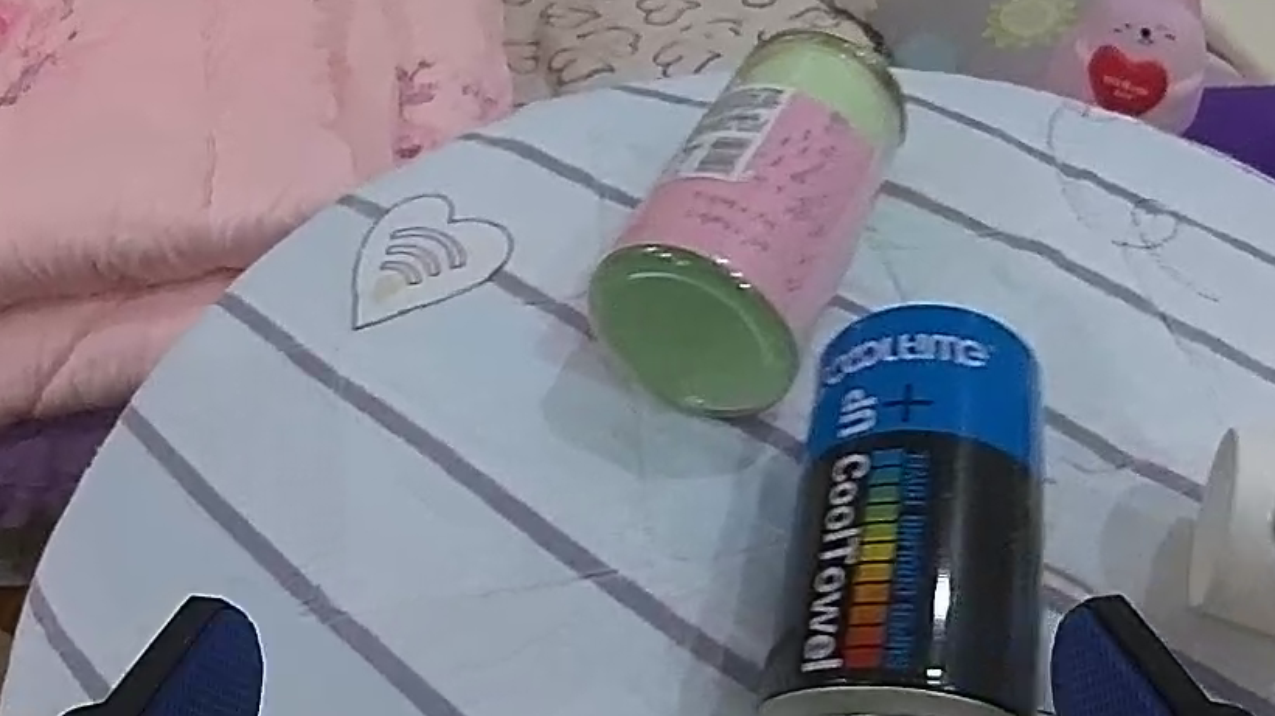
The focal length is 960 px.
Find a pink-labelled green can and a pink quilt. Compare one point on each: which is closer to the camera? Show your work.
Pink-labelled green can: at (735, 250), depth ~ 26.0 cm
Pink quilt: at (114, 95), depth ~ 77.8 cm
Compare the depths: 26.0 < 77.8
Answer: pink-labelled green can
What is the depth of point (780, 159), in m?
0.284
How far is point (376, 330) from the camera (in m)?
0.328
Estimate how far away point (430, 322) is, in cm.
32.9
